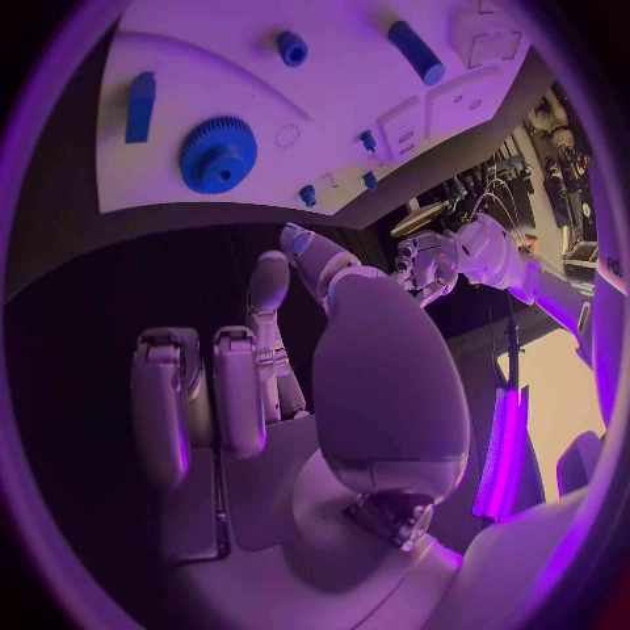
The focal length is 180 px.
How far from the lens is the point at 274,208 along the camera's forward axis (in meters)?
0.250

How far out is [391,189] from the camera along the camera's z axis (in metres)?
0.403

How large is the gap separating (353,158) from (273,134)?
0.131m

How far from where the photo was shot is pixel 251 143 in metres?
0.107

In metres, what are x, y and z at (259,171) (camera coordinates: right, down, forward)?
(-0.052, -0.118, 0.157)

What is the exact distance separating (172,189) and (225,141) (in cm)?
6.4

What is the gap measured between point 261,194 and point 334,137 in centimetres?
10.2

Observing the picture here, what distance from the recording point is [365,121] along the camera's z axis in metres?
0.140

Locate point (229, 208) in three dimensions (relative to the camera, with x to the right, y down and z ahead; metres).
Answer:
(-0.098, -0.104, 0.189)

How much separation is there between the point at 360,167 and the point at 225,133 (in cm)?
21.4

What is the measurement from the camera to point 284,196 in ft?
0.736

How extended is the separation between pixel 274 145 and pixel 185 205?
0.329 ft

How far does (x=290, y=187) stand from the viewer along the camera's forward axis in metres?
0.212

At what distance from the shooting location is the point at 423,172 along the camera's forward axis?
357 millimetres

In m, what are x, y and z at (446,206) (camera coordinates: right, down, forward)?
(1.149, -0.723, 1.119)

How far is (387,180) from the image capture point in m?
0.336

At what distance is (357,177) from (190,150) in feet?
0.857

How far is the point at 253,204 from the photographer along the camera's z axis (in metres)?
0.212
